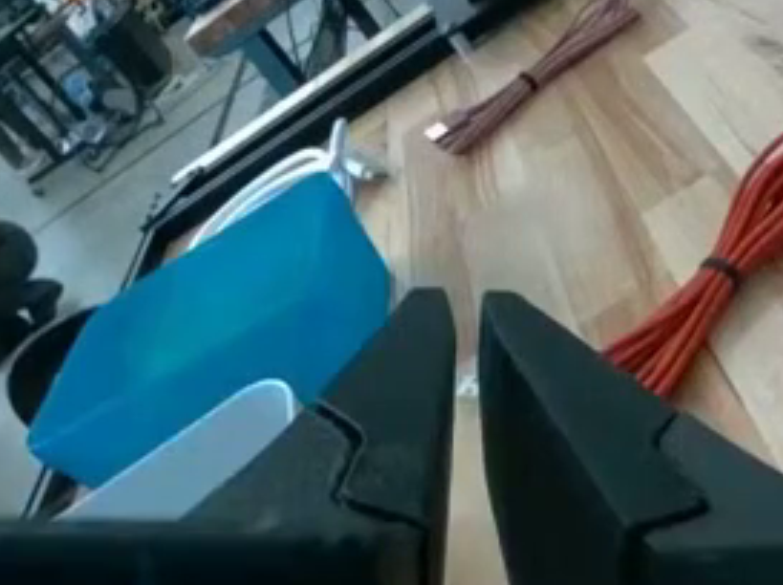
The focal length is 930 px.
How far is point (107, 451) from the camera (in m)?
0.46
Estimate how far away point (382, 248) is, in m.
0.56
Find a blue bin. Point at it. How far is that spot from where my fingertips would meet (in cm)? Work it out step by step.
Where the fingertips would meet: at (476, 349), depth: about 11.0 cm
Blue bin: at (228, 296), depth: about 55.5 cm
Forward = object depth - fingertip depth = 55.5 - 11.0 = 44.5 cm
Right of the fingertips: about -10.7 cm
Down from the fingertips: about 4.6 cm
Total distance = sqrt(forward^2 + right^2 + down^2) = sqrt(44.5^2 + (-10.7)^2 + 4.6^2) = 46.0 cm
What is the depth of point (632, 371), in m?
0.34
